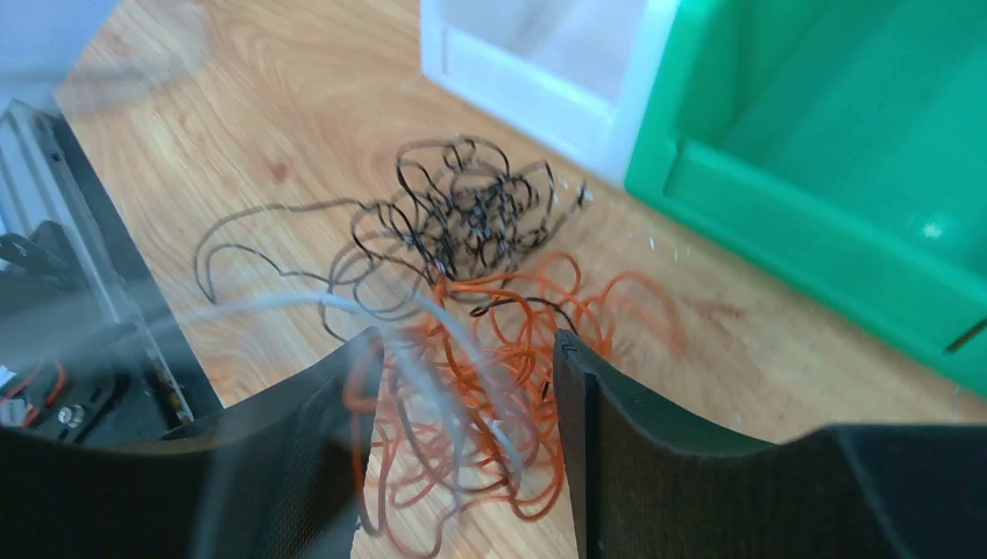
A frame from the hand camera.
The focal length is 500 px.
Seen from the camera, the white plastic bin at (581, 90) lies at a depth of 7.4 in.
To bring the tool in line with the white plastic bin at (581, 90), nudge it right.
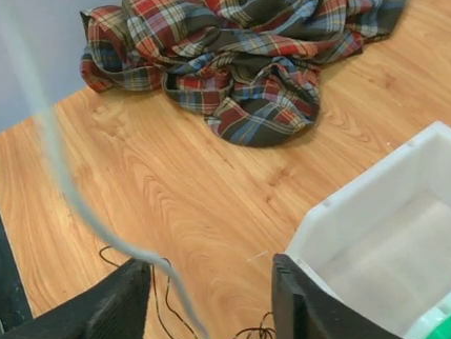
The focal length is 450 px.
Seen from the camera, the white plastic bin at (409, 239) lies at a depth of 15.8 in.
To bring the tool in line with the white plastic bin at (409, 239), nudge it right.
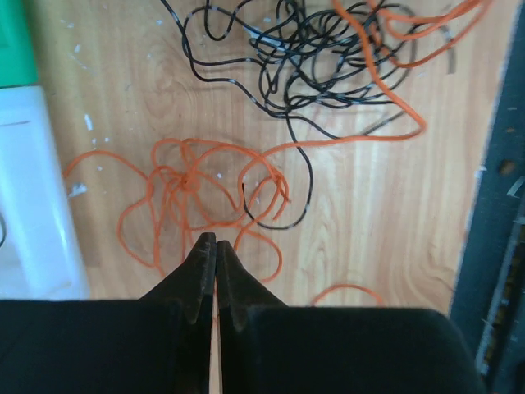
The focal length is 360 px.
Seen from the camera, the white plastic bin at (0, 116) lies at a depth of 6.1 in.
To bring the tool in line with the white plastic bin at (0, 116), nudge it left.
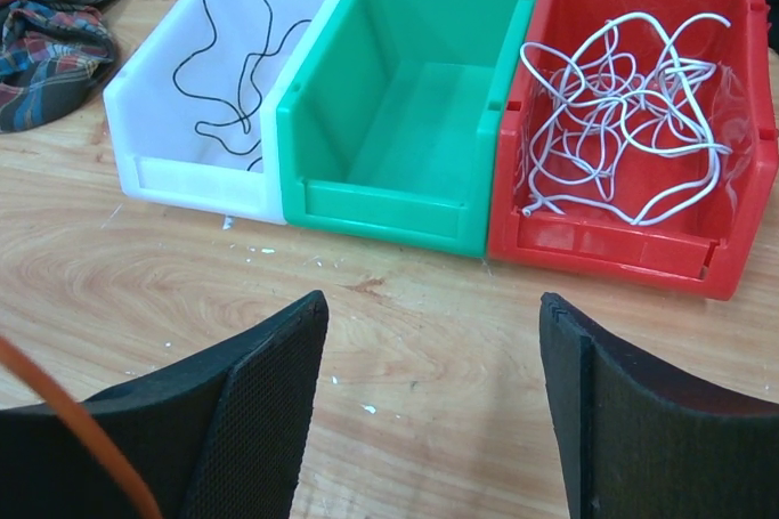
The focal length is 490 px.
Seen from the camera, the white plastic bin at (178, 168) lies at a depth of 11.8 in.
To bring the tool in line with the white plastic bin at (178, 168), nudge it left.
